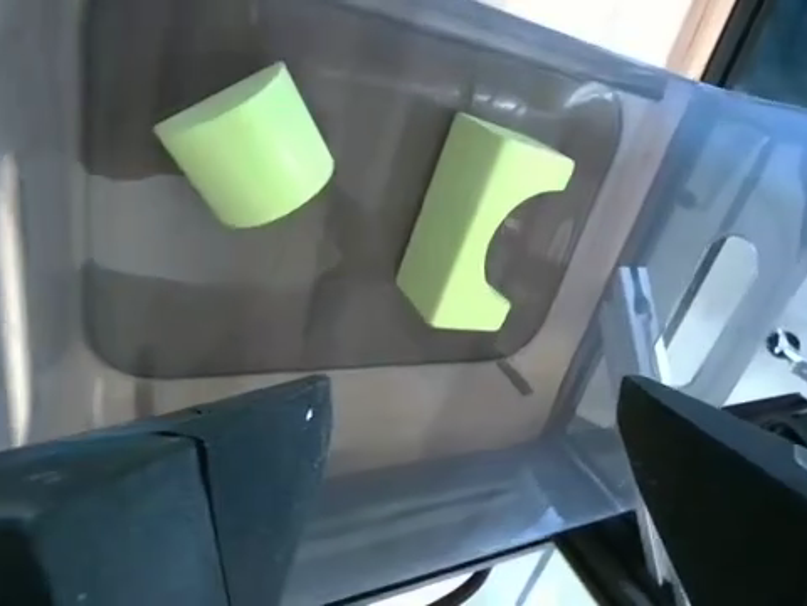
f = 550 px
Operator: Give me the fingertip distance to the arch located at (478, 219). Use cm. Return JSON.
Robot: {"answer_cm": 6.4}
